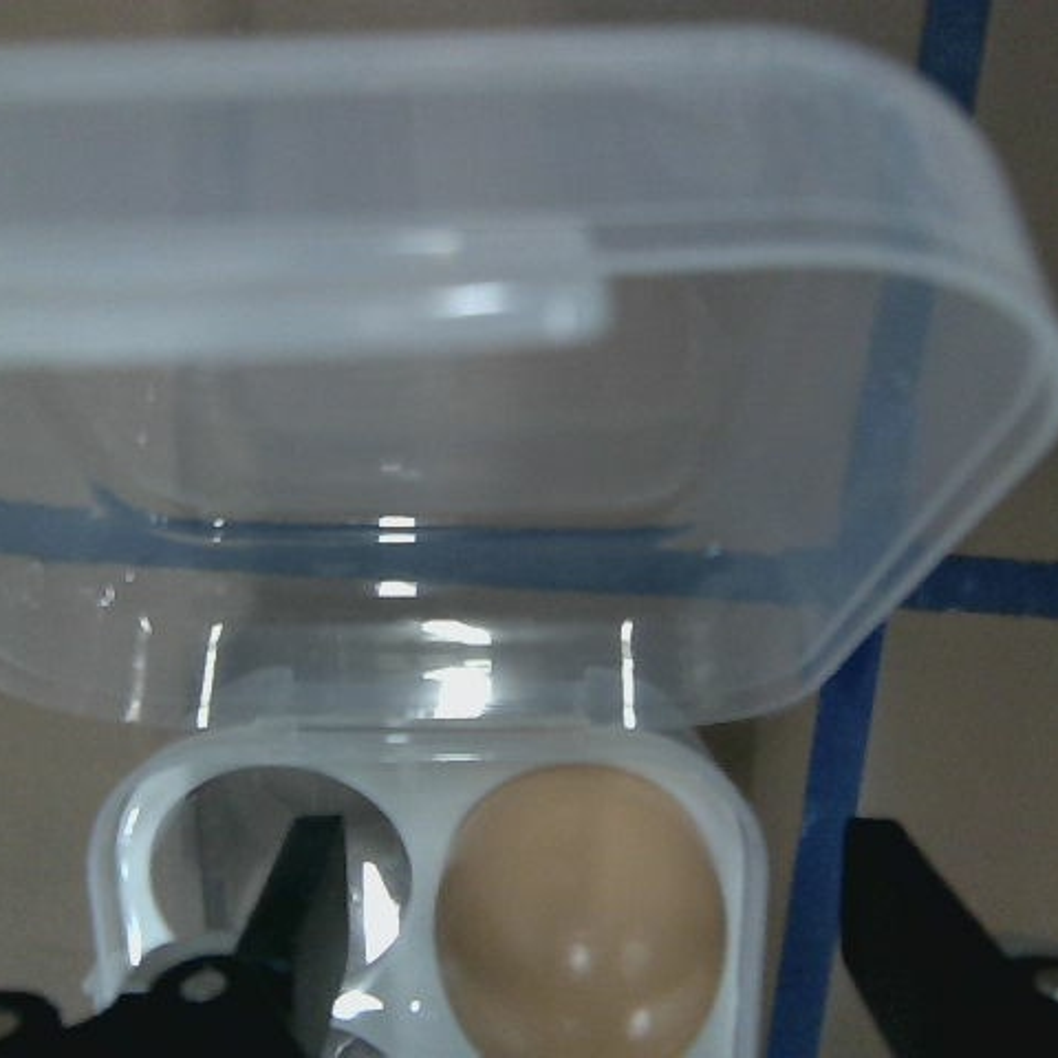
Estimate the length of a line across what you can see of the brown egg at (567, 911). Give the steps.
Actual size: about 4.0 cm
Endpoints: (437, 911), (724, 911)
Size in pixels = 724 - 437 = 287 px
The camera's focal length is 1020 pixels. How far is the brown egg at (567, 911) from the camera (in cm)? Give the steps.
Distance = focal length * actual size / size in pixels = 1020 * 4.0 / 287 = 14.2 cm
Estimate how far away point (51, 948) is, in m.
0.20
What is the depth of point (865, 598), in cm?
17.8
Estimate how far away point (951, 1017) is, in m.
0.11
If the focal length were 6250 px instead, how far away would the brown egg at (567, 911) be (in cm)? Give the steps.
Distance = focal length * actual size / size in pixels = 6250 * 4.0 / 287 = 87.1 cm
